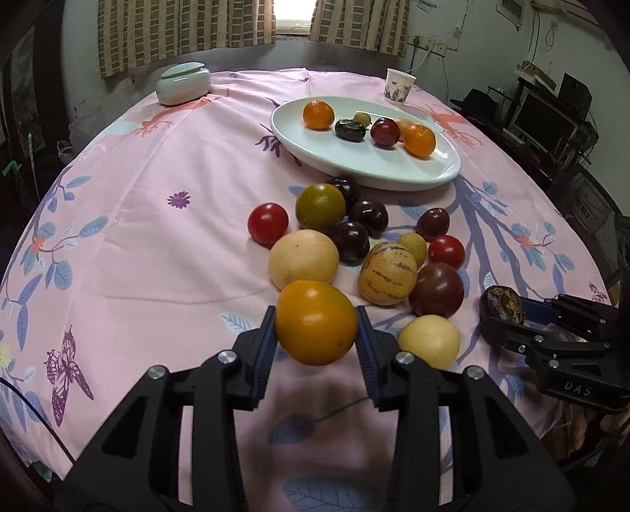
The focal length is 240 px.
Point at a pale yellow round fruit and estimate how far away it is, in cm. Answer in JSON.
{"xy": [307, 255], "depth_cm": 14.5}
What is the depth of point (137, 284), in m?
0.147
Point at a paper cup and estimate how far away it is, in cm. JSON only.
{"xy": [399, 82], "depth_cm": 43.0}
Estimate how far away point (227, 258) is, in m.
0.171
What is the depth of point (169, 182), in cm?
22.3
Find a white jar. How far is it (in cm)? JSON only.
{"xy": [184, 82], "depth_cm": 37.6}
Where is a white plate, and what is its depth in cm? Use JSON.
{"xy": [379, 164], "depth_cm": 26.9}
